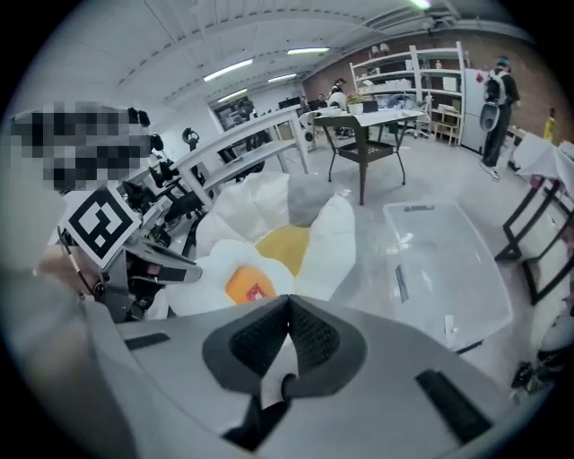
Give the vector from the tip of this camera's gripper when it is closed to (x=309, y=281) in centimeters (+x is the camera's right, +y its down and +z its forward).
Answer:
(9.0, 16.3, 44.5)

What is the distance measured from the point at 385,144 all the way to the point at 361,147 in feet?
1.410

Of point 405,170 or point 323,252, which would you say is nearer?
point 323,252

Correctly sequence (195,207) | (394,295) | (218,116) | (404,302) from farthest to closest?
(218,116) > (195,207) > (394,295) > (404,302)

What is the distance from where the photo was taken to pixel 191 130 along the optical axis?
105.7cm

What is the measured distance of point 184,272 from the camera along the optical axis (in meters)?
0.152

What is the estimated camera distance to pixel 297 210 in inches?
30.19

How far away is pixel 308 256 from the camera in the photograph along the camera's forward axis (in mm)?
612

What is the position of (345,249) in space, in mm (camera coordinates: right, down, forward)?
(243, 86, 565)

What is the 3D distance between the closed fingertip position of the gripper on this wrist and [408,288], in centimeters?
54.1

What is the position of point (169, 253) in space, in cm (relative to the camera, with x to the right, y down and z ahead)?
(-21.2, 4.1, 19.0)

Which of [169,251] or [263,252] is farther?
[263,252]

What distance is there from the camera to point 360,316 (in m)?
0.068

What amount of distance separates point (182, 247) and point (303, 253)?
1.337 metres

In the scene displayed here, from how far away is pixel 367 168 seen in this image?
4.650ft

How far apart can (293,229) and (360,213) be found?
56.9 cm

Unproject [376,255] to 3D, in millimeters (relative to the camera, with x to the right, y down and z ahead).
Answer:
(508, 148, 717)

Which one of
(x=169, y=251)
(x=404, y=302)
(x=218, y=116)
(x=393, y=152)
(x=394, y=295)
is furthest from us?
(x=218, y=116)

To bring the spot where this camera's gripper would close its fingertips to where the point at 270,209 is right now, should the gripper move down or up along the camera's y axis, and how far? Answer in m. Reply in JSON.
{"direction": "up", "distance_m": 0.176}

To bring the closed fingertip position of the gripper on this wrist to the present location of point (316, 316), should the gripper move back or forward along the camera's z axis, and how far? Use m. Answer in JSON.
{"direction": "back", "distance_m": 0.034}

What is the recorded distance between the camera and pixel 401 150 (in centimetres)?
154.6

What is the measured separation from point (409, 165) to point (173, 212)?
2.736 m

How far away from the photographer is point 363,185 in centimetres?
94.5

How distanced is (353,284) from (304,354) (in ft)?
2.248

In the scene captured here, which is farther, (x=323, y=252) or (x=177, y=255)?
(x=323, y=252)

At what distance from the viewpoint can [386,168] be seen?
4.314 feet

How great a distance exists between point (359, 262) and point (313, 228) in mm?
342
